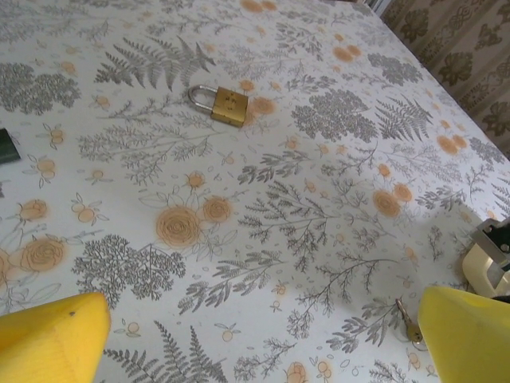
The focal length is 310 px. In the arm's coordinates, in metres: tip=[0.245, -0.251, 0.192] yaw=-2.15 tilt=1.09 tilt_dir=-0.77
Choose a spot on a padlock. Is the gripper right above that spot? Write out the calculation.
Padlock: pixel (231, 104)
Going straight down, the gripper lands at: (181, 365)
Error right in the picture ≈ 0.019 m
Error up in the picture ≈ 0.271 m
Picture right, in the arm's axes = (cos(yaw), sin(yaw)) = (cos(-2.15), sin(-2.15)) = (-0.547, -0.837)
Picture up, in the arm's axes = (-sin(yaw), cos(yaw)) = (0.837, -0.547)
Move = error right × picture right + error up × picture up = 0.019 × (-0.547, -0.837) + 0.271 × (0.837, -0.547) = (0.216, -0.164) m
Goal = tip + move = (0.245, -0.251) + (0.216, -0.164) = (0.461, -0.415) m
Length of the move = √(0.216² + (-0.164)²) = 0.271 m
Lined up (within 0.02 m)? 0.271 ≥ 0.02, so no
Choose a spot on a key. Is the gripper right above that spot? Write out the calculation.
Key: pixel (413, 331)
Going straight down, the gripper lands at: (181, 365)
Error right in the picture ≈ 0.225 m
Error up in the picture ≈ 0.035 m
Picture right, in the arm's axes = (cos(yaw), sin(yaw)) = (cos(-2.15), sin(-2.15)) = (-0.547, -0.837)
Picture up, in the arm's axes = (-sin(yaw), cos(yaw)) = (0.837, -0.547)
Move = error right × picture right + error up × picture up = 0.225 × (-0.547, -0.837) + 0.035 × (0.837, -0.547) = (-0.094, -0.207) m
Goal = tip + move = (0.245, -0.251) + (-0.094, -0.207) = (0.151, -0.458) m
Length of the move = √((-0.094)² + (-0.207)²) = 0.227 m
Lined up (within 0.02 m)? 0.227 ≥ 0.02, so no
